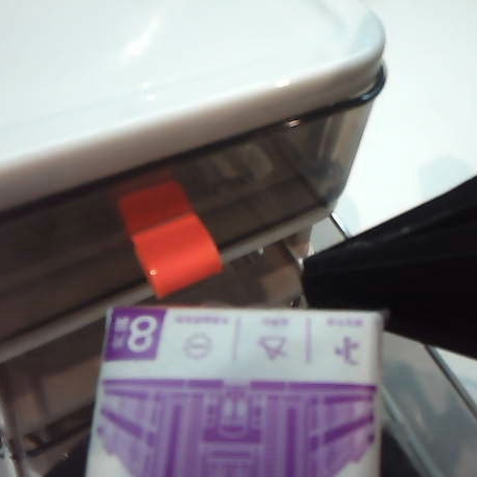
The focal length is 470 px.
Wrist image vertical direction from the tool axis for the pack: up
camera-to-pack distance: 0.075 m
